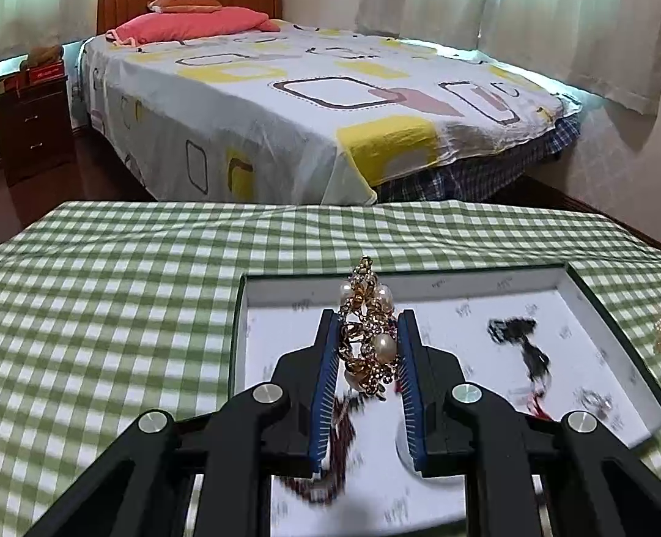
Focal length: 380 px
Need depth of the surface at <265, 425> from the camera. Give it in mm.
74

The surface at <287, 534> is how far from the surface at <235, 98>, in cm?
63.8

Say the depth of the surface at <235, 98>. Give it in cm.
60.6

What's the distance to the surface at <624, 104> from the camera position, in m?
1.098

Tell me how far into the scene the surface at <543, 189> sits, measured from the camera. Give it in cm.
160.7

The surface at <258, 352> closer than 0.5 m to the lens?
Yes

